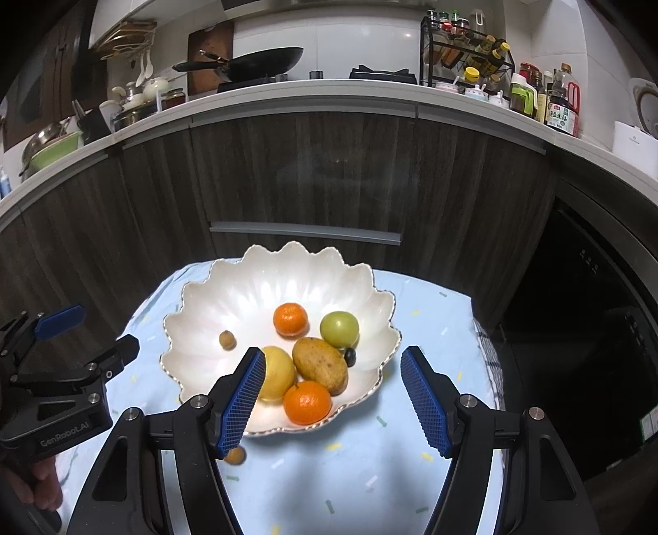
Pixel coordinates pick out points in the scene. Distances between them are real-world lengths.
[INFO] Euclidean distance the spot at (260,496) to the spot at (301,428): 0.102 metres
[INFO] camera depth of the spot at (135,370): 0.267 metres
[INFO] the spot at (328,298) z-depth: 0.370 metres
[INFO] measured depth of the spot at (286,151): 0.552 metres
